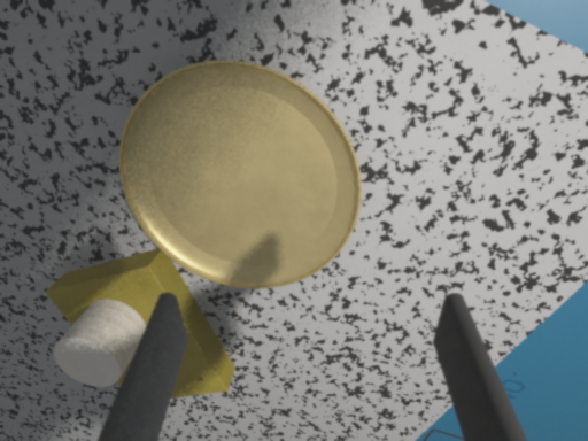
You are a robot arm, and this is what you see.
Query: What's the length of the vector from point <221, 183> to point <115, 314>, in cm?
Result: 11
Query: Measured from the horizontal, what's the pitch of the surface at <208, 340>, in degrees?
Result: 90
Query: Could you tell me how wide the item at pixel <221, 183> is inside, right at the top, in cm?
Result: 14
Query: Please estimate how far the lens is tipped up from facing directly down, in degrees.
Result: 30
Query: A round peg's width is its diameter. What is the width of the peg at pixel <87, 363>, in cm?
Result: 4
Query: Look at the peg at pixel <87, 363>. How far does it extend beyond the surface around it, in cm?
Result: 3
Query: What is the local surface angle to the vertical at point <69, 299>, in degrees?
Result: 90
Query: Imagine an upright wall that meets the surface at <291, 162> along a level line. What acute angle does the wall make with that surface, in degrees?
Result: 90
